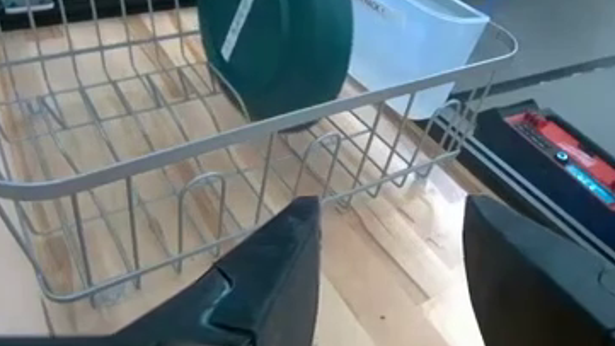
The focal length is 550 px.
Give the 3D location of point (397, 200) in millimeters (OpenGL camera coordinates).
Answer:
(78, -23, -476)

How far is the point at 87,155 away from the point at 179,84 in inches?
5.26

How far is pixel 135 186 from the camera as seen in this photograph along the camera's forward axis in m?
0.464

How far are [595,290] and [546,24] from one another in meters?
3.127

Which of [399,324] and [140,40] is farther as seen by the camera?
[140,40]

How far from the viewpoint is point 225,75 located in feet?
1.516

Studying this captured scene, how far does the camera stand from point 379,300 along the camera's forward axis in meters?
0.397

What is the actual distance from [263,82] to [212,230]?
4.69 inches

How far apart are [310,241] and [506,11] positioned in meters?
3.176

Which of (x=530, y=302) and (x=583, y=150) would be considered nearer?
(x=530, y=302)

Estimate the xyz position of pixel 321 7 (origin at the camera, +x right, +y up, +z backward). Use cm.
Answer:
(0.9, 11.1, -36.6)

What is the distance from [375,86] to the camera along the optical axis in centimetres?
49.9

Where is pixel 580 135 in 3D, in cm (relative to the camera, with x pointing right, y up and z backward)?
(70.9, 9.6, -138.1)

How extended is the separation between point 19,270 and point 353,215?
242 mm

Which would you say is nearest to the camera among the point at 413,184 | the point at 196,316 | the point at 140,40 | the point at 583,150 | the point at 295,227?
the point at 196,316

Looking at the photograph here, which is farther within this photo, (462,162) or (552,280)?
(462,162)

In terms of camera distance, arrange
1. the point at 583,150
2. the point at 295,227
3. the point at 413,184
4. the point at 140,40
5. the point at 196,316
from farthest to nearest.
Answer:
the point at 583,150, the point at 140,40, the point at 413,184, the point at 295,227, the point at 196,316

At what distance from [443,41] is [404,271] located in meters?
0.182

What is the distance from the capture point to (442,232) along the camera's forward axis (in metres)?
0.451

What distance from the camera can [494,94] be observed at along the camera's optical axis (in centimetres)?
223.4

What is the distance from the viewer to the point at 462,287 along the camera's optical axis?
40.9cm

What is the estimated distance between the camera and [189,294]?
0.070 metres

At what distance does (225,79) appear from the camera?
464 mm
